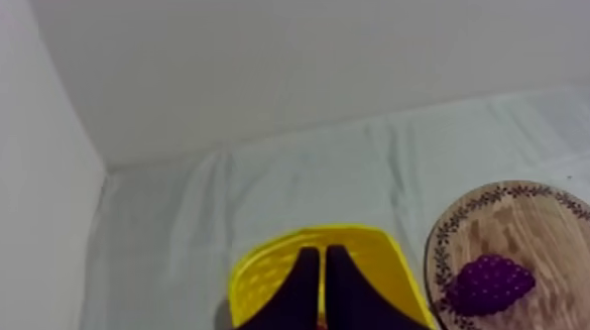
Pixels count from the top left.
the board at pixel (559, 240) distance from lens	46.3 centimetres
nearest to cam (point (25, 51)|the grapes at pixel (487, 282))	the grapes at pixel (487, 282)
camera depth of the basket at pixel (265, 271)	44.2 centimetres
Distance (the board at pixel (559, 240), the grapes at pixel (487, 282))	16.3 centimetres
point (286, 253) or point (295, 80) in front	point (286, 253)
depth to point (40, 133)	53.0 centimetres
point (584, 140) distance from lens	59.3 centimetres
